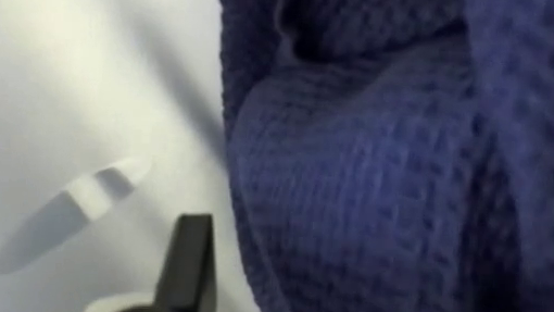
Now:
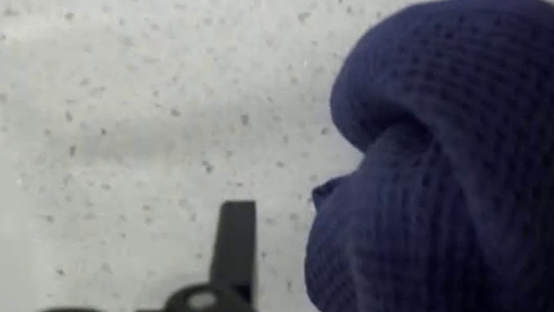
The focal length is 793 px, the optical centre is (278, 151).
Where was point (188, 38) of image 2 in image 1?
out of view
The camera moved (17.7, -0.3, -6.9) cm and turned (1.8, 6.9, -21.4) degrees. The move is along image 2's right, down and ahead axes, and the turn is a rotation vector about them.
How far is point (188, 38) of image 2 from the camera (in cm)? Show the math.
Match in image 1: out of view, so can't triangulate
Depth by eye ≈ 24.0 cm
